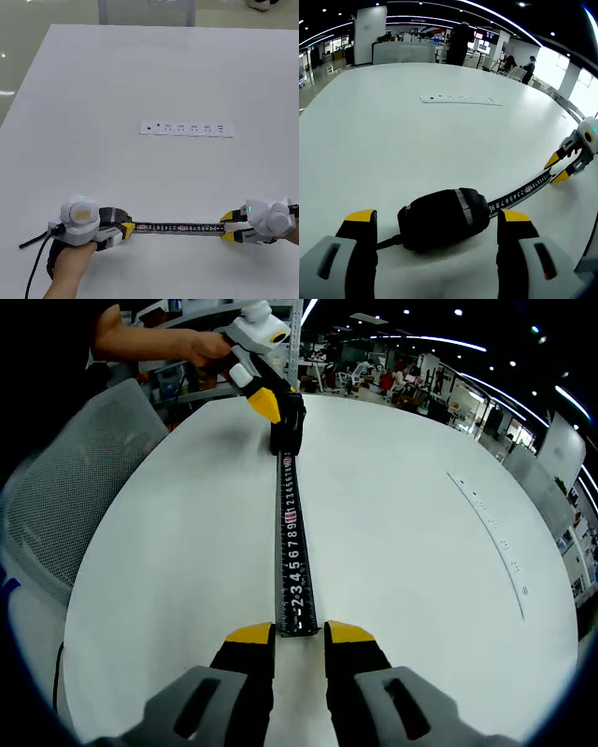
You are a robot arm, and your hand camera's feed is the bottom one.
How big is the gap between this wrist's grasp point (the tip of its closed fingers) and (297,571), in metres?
0.04

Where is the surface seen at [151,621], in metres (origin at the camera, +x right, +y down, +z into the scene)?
(-0.123, 0.074, 0.113)

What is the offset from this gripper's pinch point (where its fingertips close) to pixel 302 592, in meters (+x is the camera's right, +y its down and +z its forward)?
(-0.005, -0.020, 0.005)

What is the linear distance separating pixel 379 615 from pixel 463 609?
9.8 cm

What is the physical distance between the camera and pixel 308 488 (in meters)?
0.22

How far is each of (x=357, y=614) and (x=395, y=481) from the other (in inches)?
7.70

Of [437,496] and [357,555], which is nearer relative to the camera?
[357,555]

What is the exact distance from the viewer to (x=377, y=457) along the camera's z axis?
290mm

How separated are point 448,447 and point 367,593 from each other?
1.766 feet

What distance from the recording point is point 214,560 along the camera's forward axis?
0.16 m

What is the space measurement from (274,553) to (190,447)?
0.898ft

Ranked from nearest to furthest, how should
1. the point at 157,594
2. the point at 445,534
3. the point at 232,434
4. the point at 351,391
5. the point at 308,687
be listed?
the point at 308,687 < the point at 157,594 < the point at 445,534 < the point at 232,434 < the point at 351,391

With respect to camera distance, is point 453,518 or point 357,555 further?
point 453,518

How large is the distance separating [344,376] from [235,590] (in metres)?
4.68

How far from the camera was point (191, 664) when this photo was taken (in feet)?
0.33

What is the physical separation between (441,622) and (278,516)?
183 millimetres

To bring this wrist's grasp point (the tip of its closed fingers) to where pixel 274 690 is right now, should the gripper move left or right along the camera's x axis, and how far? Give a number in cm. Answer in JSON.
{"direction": "left", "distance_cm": 2.3}

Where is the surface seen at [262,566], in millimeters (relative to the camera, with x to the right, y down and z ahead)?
(-33, 30, 157)

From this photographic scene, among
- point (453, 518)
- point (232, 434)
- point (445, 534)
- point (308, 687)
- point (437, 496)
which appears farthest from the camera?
point (232, 434)

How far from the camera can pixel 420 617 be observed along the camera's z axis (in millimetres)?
133

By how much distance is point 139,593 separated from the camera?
0.13 metres

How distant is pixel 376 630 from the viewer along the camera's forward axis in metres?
0.13

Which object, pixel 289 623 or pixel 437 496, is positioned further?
pixel 437 496

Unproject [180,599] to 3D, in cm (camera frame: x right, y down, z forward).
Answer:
(-10.0, 5.6, 13.0)

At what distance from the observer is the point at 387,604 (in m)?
0.14

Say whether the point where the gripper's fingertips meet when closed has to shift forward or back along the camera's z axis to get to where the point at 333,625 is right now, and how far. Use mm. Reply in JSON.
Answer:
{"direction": "back", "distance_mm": 28}

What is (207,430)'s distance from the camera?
1.089 ft
